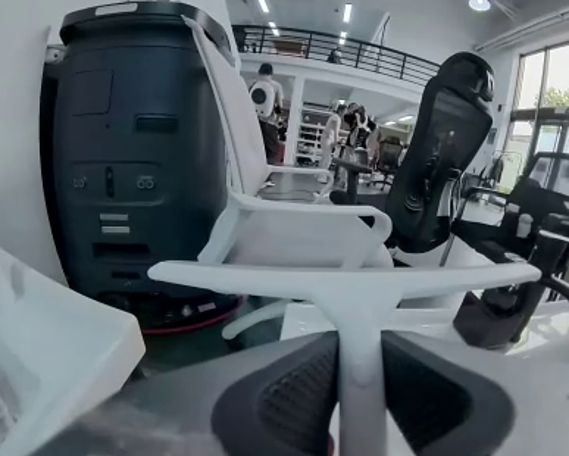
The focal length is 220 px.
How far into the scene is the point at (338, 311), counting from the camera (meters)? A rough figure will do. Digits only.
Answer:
0.1
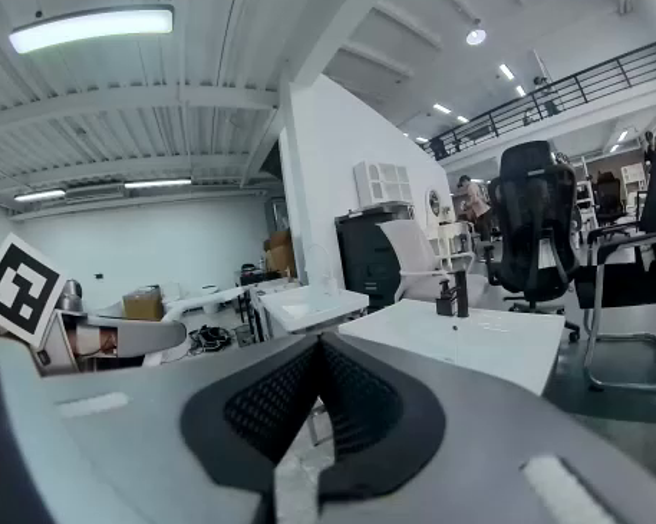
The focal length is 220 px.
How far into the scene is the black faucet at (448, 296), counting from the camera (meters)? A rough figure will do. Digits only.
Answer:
0.8
